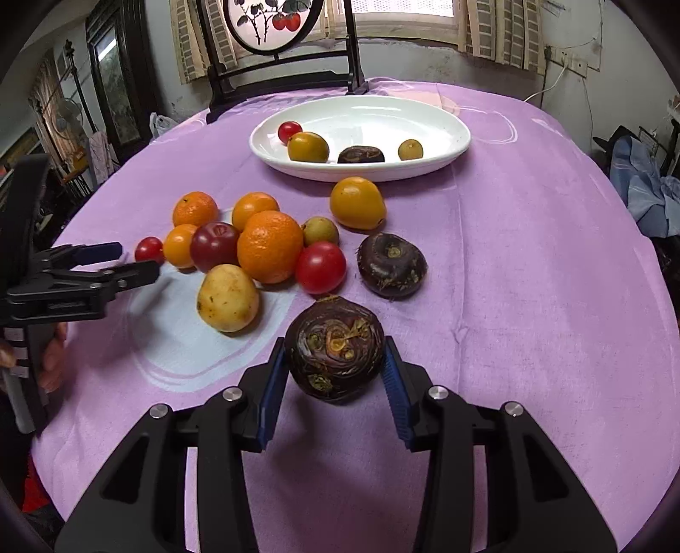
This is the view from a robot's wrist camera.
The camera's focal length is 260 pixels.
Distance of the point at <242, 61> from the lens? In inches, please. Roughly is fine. 35 inches
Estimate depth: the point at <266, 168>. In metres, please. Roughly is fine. 0.27 metres
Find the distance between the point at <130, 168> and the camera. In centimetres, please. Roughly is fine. 37 centimetres
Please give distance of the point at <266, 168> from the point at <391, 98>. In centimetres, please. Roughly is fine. 23 centimetres
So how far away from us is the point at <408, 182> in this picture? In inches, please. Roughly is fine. 9 inches
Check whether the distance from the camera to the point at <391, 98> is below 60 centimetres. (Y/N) Y
